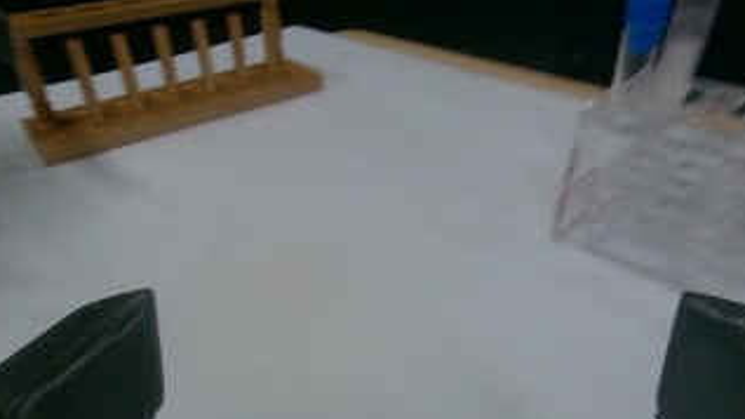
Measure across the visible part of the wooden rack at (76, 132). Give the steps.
True size ≈ 20.3 cm
Opposite edges: (24, 91), (281, 48)
Apparent size = √((281 - 24)² + (91 - 48)²) = 261 px
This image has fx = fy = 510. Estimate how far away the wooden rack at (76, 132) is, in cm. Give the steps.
Depth = focal length · true size / apparent size = 510 · 20.3 / 261 = 39.7 cm
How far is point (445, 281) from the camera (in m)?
0.252
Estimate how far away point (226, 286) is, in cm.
25.4
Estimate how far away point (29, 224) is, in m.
0.302
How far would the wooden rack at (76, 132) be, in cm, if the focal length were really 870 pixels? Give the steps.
Depth = focal length · true size / apparent size = 870 · 20.3 / 261 = 67.7 cm
